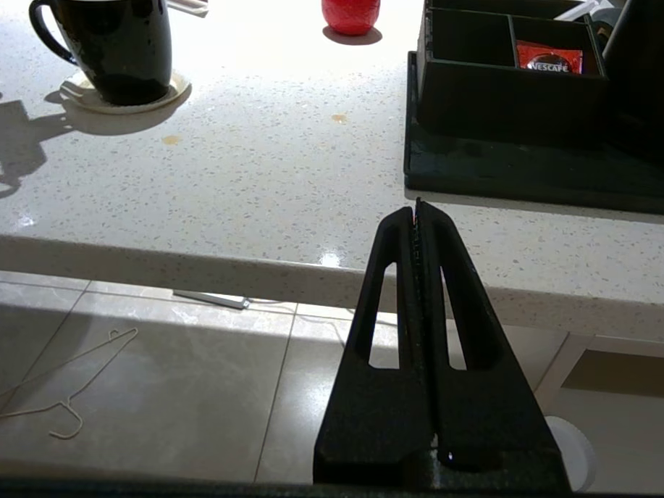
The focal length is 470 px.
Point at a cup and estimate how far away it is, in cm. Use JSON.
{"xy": [109, 9], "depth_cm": 36.6}
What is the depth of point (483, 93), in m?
0.406
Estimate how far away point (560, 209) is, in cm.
36.3
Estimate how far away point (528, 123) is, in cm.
41.8
